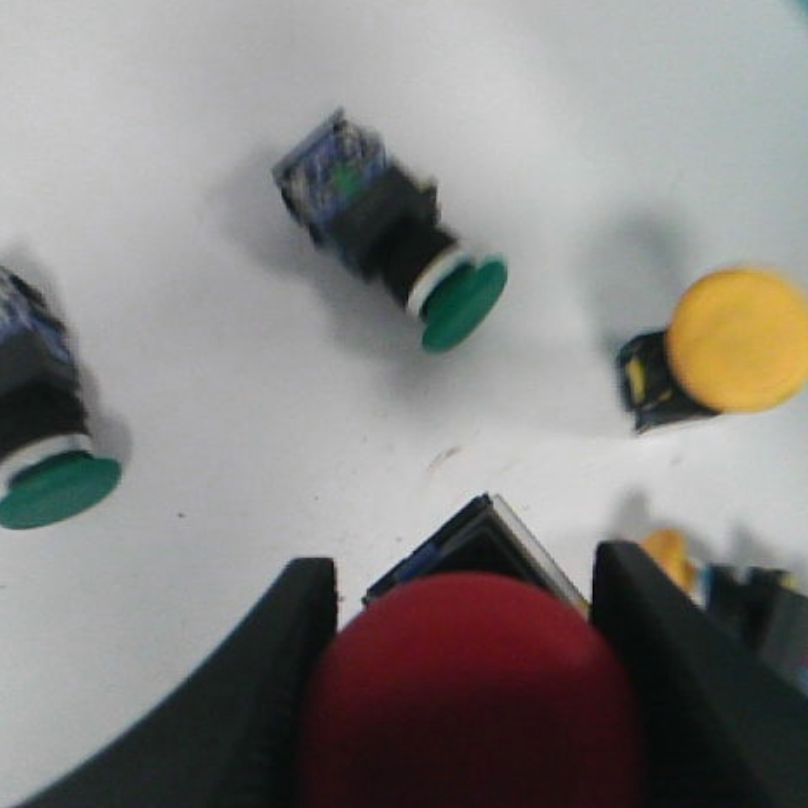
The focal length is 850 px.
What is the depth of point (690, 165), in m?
0.311
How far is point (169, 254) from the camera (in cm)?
29.1
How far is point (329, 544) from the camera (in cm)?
27.5
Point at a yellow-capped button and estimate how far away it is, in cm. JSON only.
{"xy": [746, 329], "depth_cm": 22.4}
